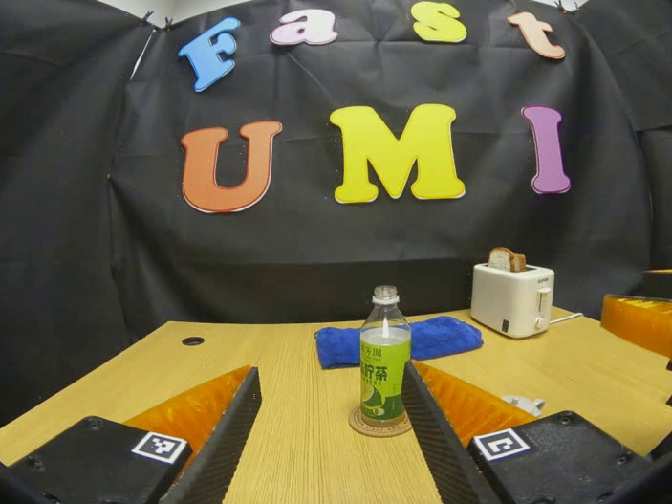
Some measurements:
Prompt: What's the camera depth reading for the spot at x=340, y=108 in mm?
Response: 645

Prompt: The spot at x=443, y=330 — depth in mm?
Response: 536

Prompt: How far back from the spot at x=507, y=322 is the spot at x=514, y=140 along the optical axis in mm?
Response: 128

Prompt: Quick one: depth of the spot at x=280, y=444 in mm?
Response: 264

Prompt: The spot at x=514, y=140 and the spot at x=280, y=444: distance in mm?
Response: 878

